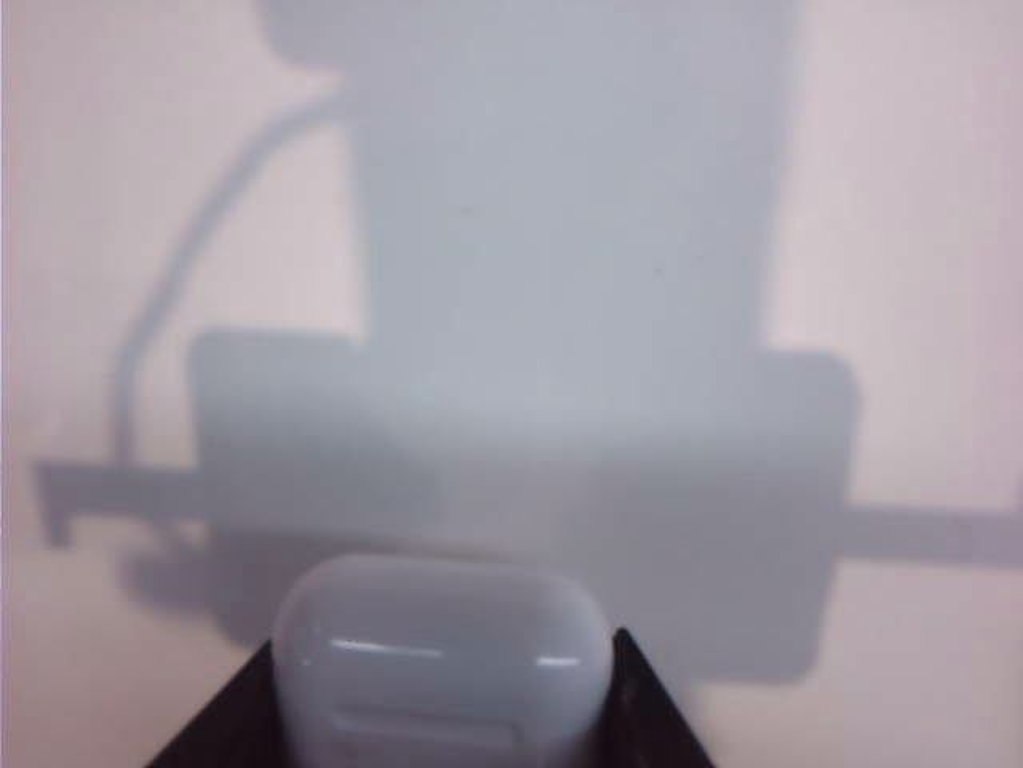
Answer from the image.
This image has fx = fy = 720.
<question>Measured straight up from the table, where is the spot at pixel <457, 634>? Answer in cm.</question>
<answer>Approx. 4.8 cm</answer>
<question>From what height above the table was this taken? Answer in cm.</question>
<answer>Approx. 11.9 cm</answer>
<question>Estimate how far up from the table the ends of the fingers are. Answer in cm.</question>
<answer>Approx. 3.9 cm</answer>
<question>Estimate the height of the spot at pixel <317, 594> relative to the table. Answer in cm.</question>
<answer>Approx. 4.5 cm</answer>
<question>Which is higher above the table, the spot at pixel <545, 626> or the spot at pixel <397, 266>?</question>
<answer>The spot at pixel <545, 626></answer>
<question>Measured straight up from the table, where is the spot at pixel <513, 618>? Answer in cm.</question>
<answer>Approx. 4.6 cm</answer>
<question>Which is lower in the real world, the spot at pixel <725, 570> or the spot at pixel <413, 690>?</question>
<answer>The spot at pixel <725, 570></answer>
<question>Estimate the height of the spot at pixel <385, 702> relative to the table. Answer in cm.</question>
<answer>Approx. 5.2 cm</answer>
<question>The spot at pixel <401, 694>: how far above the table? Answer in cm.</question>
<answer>Approx. 5.1 cm</answer>
